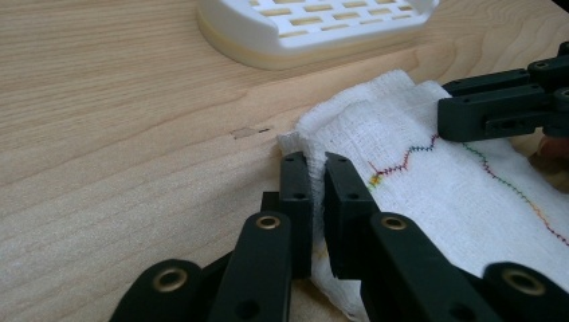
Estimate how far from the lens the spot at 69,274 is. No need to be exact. Approx. 8 cm
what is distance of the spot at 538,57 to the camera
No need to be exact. Approx. 26 cm
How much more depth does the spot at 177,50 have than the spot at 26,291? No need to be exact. Approx. 6 cm
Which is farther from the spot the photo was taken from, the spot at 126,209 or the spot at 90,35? The spot at 90,35
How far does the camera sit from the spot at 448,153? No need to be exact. Approx. 14 cm
